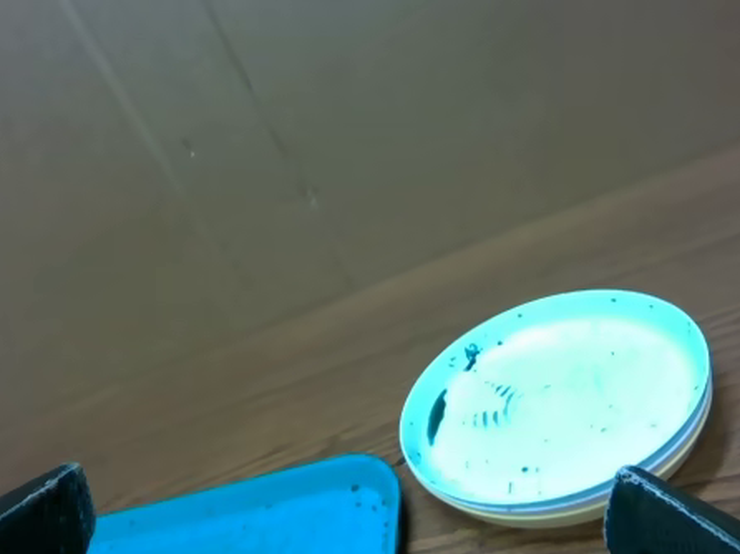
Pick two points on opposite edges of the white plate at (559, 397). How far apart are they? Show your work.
Actual size ≈ 18.2 cm
Edge pixels: (413, 472), (700, 329)
Size in pixels = √((700 − 413)² + (472 − 329)²) = 321 px
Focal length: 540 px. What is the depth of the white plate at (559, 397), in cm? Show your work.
Depth = focal length × actual size / size in pixels = 540 × 18.2 / 321 = 30.6 cm
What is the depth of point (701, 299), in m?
0.37
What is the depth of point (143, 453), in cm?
55.7
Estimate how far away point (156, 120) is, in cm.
59.4
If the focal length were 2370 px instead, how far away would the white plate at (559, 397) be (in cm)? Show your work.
Depth = focal length × actual size / size in pixels = 2370 × 18.2 / 321 = 134.4 cm
